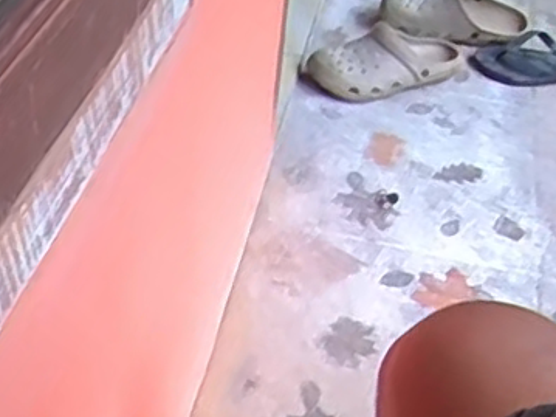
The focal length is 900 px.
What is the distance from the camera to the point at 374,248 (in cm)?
125.2

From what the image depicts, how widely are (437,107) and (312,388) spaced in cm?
60.0

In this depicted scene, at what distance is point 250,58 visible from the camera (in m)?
1.227

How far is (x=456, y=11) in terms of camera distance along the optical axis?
1584 millimetres

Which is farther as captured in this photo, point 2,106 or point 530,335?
point 530,335

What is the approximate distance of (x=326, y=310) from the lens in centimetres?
115.4

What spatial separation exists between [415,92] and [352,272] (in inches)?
16.90

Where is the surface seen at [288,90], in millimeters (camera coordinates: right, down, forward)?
(18, -190, 1453)

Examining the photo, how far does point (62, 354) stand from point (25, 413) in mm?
85

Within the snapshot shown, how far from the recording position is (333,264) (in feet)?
3.953

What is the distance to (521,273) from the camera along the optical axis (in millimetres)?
1228

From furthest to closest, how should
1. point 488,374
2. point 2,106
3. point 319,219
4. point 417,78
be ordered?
point 417,78 → point 319,219 → point 488,374 → point 2,106

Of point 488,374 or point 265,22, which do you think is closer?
point 488,374

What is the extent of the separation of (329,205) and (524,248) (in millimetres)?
281

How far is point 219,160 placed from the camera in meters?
1.243

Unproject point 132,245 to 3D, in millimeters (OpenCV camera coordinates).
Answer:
(-193, 49, 1197)

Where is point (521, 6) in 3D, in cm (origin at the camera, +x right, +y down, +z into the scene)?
(44.7, -37.0, 165.2)

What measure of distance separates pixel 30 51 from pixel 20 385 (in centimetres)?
79.7

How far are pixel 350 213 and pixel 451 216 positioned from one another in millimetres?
144

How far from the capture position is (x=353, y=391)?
1057mm

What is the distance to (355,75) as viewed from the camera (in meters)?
1.475

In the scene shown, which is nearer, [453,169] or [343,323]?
[343,323]

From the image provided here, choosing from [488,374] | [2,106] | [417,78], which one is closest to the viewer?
[2,106]
